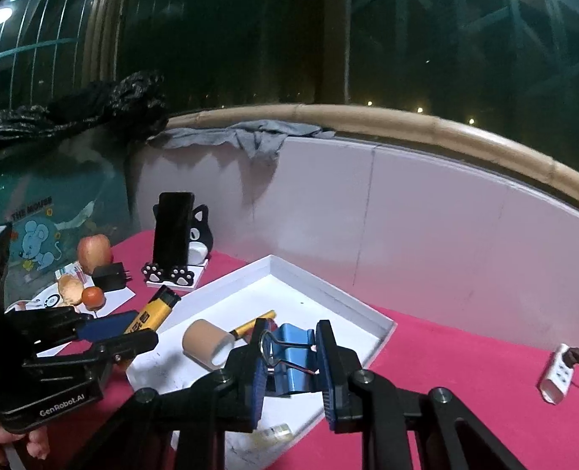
farthest of the tan tape roll @ (208, 343) and the surface at (159, 113) = surface at (159, 113)
depth reading for the small vial @ (276, 430) (centimetres) = 20.2
distance the tan tape roll @ (208, 343) to the blue binder clip @ (292, 361) (centimetres) = 21.3
real distance the tray @ (337, 298) to the small vial @ (276, 430) (centimetres) = 22.1
more remote of the tray @ (337, 298) and the blue binder clip @ (292, 361) = tray
